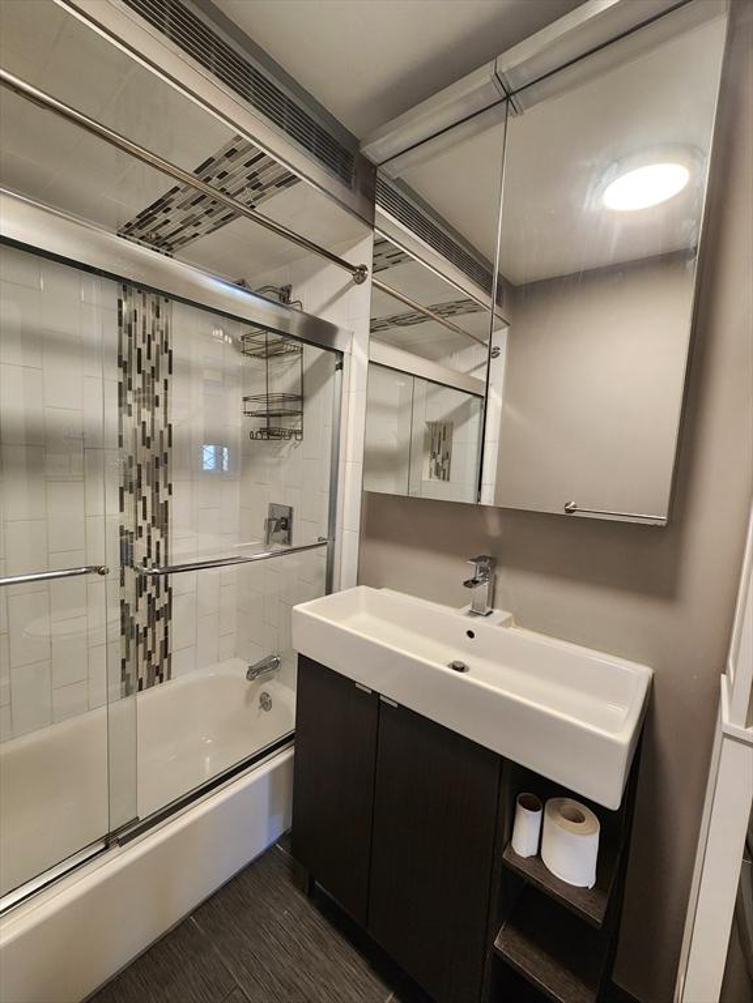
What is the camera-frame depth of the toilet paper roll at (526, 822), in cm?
96.3
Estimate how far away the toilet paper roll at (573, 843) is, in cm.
91.6
